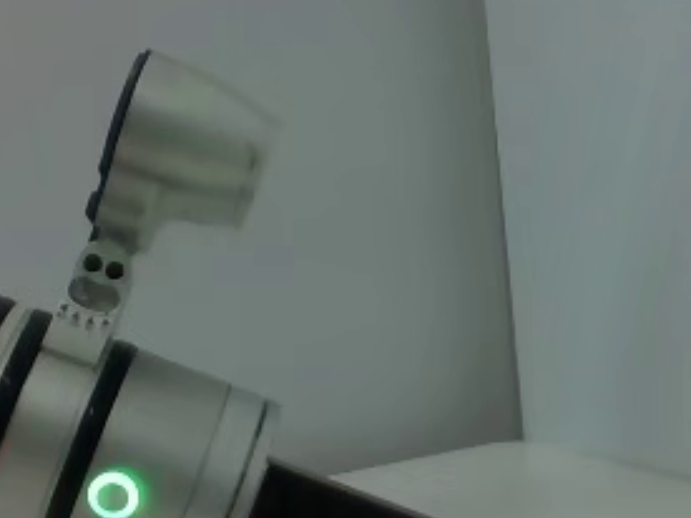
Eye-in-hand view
farther from lens, the spot at pixel (x=242, y=511) or the spot at pixel (x=350, y=16): the spot at pixel (x=350, y=16)
distance camera to the spot at pixel (x=496, y=74): 40.1 in
direct distance the spot at pixel (x=242, y=511)–the spot at pixel (x=350, y=16): 24.6 in
depth reading for the spot at pixel (x=66, y=121): 35.6 in
